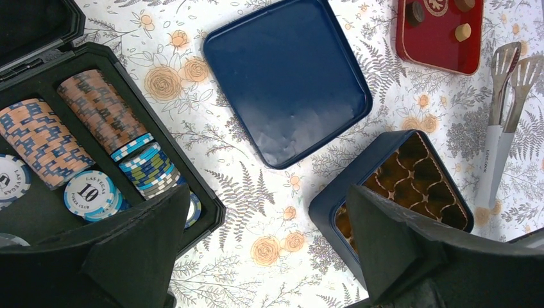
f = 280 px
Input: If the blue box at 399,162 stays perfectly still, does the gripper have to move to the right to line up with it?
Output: yes
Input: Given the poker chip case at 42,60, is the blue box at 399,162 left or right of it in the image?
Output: right
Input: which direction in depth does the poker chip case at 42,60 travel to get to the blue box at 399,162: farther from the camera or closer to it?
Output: farther
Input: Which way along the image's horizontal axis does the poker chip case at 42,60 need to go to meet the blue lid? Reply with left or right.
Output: right
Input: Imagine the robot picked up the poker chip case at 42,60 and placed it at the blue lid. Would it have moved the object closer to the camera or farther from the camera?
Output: farther
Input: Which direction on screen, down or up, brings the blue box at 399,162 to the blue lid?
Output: up
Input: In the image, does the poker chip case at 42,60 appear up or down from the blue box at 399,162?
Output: up
